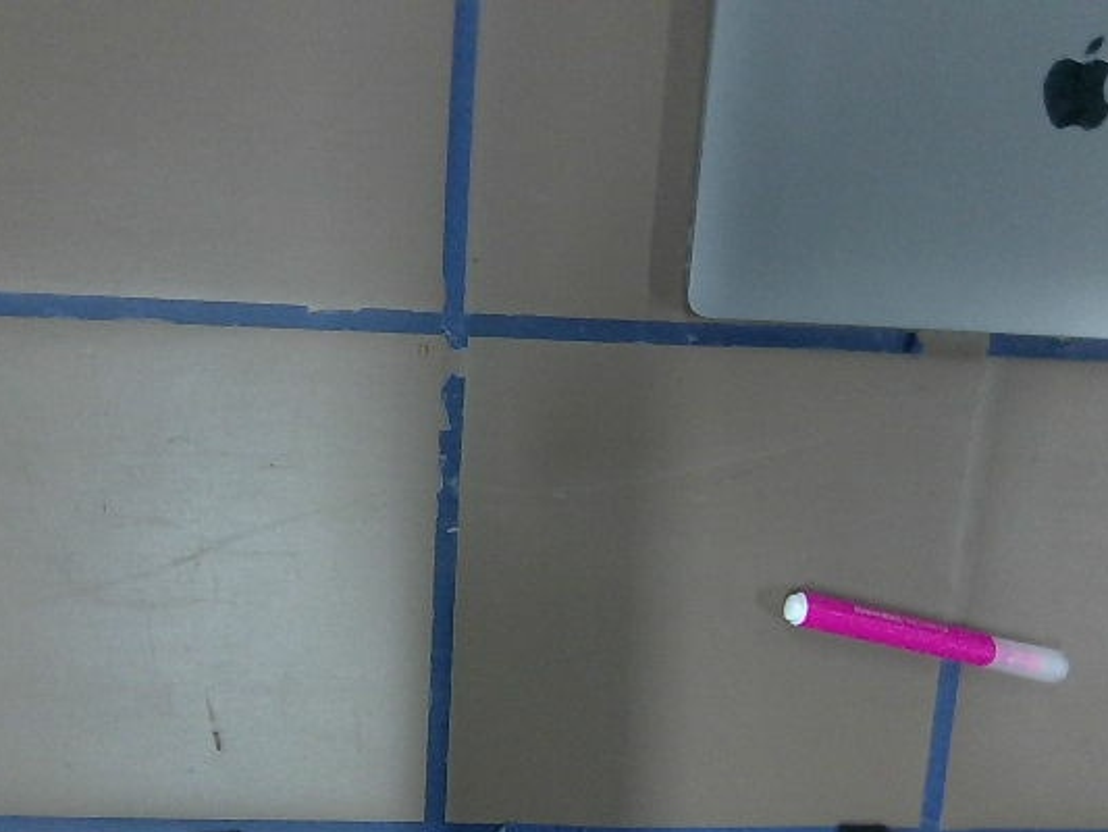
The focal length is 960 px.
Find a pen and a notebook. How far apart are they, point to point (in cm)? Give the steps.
Pen: at (926, 635), depth ≈ 44.1 cm
Notebook: at (911, 169), depth ≈ 40.2 cm
Offset in the image plane ≈ 20.2 cm
Depth offset = 44.1 − 40.2 = 3.9 cm
Distance = √(offset in the image plane² + depth offset²) = √(20.2² + 3.9²) = 20.6 cm
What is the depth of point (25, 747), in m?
0.45
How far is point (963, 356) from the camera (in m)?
0.43
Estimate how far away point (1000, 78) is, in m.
0.40
